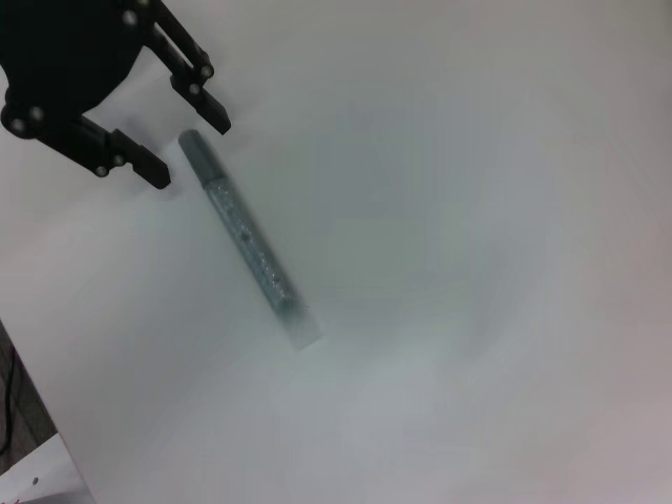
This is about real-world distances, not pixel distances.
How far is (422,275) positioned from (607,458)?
11.3 centimetres

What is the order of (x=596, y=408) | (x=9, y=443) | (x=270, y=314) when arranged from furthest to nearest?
1. (x=9, y=443)
2. (x=270, y=314)
3. (x=596, y=408)

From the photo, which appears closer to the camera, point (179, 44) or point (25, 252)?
point (179, 44)

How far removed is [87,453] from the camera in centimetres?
32.3

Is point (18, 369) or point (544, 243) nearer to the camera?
point (544, 243)

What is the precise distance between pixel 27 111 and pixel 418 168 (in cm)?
17.6

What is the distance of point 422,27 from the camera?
337 mm

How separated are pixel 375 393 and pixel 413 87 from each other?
0.514 feet

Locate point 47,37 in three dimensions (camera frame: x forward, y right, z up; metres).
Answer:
(0.232, -0.107, 0.078)

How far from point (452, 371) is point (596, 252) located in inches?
3.42

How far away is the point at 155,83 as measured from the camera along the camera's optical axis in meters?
0.361

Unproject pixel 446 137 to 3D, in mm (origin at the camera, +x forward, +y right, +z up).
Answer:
(322, 52, 59)

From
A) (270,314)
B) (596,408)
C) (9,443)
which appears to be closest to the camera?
(596,408)

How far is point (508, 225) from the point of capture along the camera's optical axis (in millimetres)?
307

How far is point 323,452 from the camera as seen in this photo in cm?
30.2

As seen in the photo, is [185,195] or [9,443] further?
[9,443]

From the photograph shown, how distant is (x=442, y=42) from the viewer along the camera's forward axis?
0.333 m

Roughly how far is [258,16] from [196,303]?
0.536 ft

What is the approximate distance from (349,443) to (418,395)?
0.040 meters

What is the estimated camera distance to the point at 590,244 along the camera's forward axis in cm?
29.8

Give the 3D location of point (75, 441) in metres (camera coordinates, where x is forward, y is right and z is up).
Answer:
(0.326, -0.136, -0.095)

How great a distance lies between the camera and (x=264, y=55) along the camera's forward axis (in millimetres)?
352

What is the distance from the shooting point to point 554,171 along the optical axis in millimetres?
308
